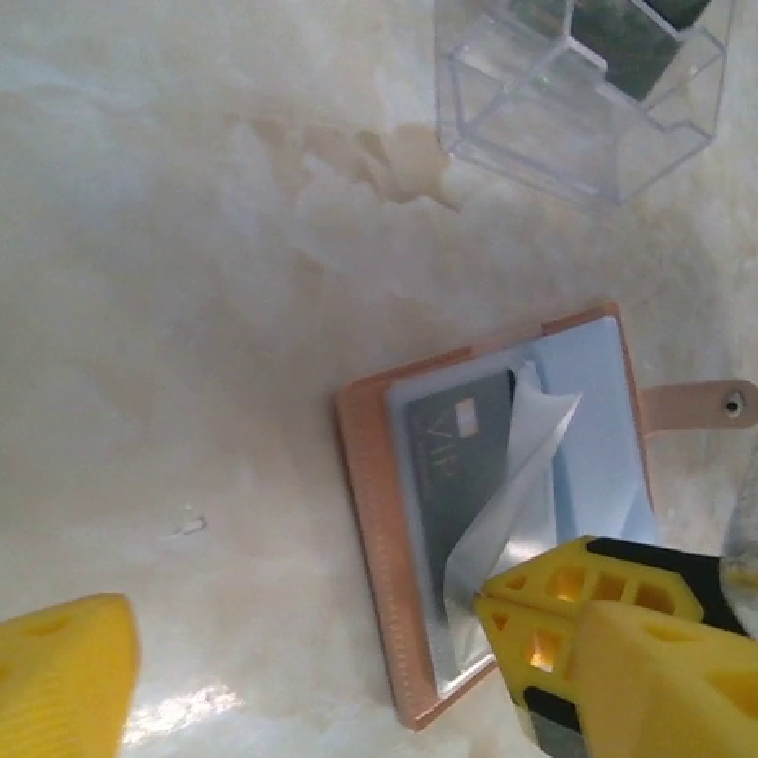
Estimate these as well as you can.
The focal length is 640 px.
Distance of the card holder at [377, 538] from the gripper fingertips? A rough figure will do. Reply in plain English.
The card holder at [377, 538] is located 87 millimeters from the end effector's fingertips.

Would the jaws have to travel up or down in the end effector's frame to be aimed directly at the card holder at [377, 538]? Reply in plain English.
To aim directly at the card holder at [377, 538], the end effector must shift, in its own frame, down.

